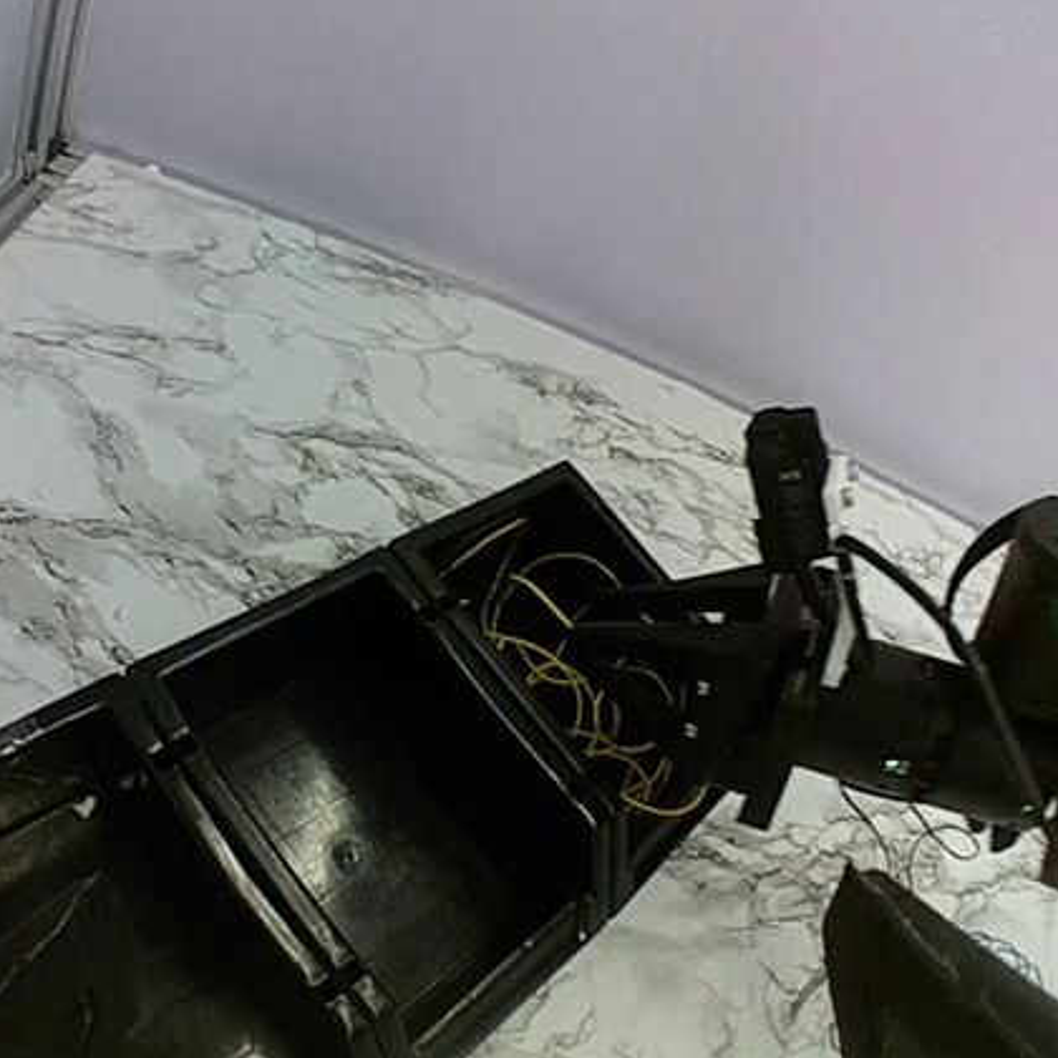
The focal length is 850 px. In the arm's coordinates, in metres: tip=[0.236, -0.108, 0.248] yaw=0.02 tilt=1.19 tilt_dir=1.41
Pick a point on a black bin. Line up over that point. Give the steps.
Black bin: at (346, 741)
Spot straight below the gripper: (218, 1039)
Offset right in the image ≈ 0.042 m
Offset up in the image ≈ 0.136 m
Image right, in the arm's axes = (cos(yaw), sin(yaw)) = (cos(0.02), sin(0.02)) = (1.000, 0.020)
Image up, in the arm's axes = (-sin(yaw), cos(yaw)) = (-0.020, 1.000)
Move = offset right * image right + offset up * image up = 0.042 * (1.000, 0.020) + 0.136 * (-0.020, 1.000) = (0.039, 0.137) m
Goal = tip + move = (0.236, -0.108) + (0.039, 0.137) = (0.275, 0.029) m
Length of the move = sqrt(0.039^2 + 0.137^2) = 0.142 m
Already lined up (within 0.02 m)? 0.142 >= 0.02, so no
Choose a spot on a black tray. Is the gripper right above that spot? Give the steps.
Black tray: at (565, 515)
Spot straight below the gripper: (218, 1039)
Offset right in the image ≈ 0.127 m
Offset up in the image ≈ 0.246 m
Image right, in the arm's axes = (cos(yaw), sin(yaw)) = (cos(0.02), sin(0.02)) = (1.000, 0.020)
Image up, in the arm's axes = (-sin(yaw), cos(yaw)) = (-0.020, 1.000)
Move = offset right * image right + offset up * image up = 0.127 * (1.000, 0.020) + 0.246 * (-0.020, 1.000) = (0.122, 0.249) m
Goal = tip + move = (0.236, -0.108) + (0.122, 0.249) = (0.358, 0.141) m
Length of the move = sqrt(0.122^2 + 0.249^2) = 0.277 m
Lined up (within 0.02 m)? 0.277 >= 0.02, so no
